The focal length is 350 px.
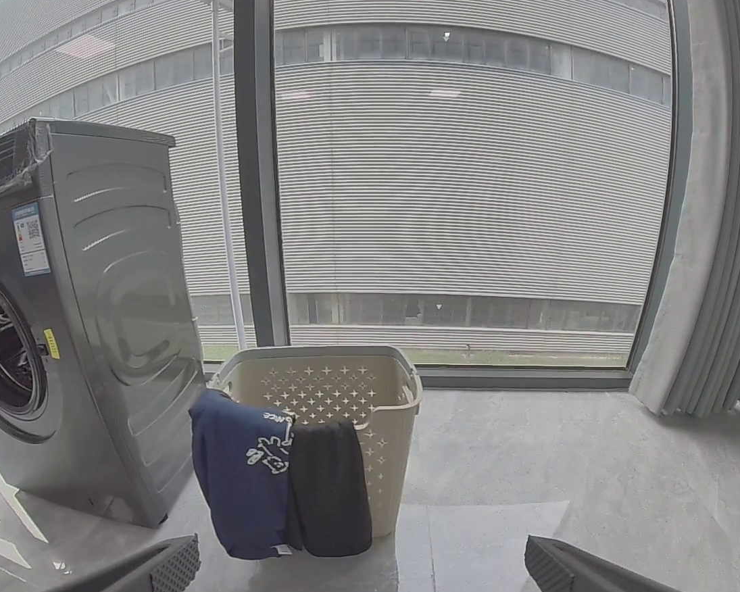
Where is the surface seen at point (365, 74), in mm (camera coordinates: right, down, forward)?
(-9, -712, 1053)

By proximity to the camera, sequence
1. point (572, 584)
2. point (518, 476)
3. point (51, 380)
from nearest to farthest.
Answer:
point (572, 584), point (51, 380), point (518, 476)

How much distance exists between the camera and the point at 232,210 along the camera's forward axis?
3.706 feet

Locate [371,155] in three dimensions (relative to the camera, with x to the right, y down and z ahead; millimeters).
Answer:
(7, -459, 1127)

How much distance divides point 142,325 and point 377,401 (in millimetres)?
541

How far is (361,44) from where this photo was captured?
1025 mm

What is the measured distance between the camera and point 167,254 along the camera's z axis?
0.737 metres

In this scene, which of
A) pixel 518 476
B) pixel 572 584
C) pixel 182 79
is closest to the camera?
pixel 572 584

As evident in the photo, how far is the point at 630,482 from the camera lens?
0.753m

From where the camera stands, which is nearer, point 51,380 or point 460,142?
point 51,380

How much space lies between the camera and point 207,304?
126.2 centimetres

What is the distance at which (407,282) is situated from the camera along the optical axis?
1.246m

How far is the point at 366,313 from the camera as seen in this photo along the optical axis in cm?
128.0

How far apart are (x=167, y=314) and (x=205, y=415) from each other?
35.3 cm

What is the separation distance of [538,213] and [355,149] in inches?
25.62

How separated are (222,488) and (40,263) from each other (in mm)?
463

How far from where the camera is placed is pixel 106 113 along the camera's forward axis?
1046 mm

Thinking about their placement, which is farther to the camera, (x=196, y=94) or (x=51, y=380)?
(x=196, y=94)

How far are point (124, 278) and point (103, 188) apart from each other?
0.566ft

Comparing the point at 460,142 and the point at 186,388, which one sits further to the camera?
the point at 460,142

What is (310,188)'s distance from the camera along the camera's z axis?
1158 millimetres

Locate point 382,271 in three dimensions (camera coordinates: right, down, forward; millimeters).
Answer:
(45, -87, 1235)

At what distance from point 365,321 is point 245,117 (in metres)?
0.780
